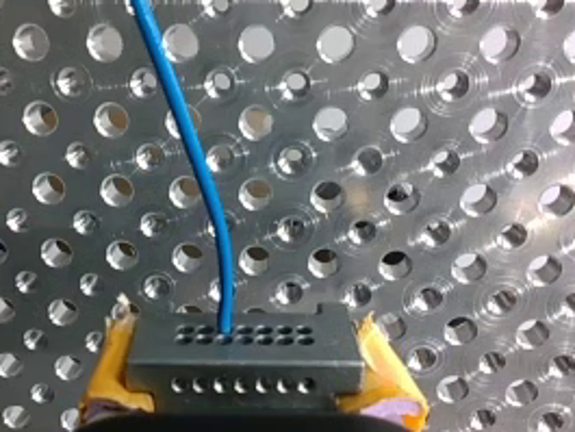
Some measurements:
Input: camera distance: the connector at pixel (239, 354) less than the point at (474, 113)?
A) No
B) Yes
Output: B
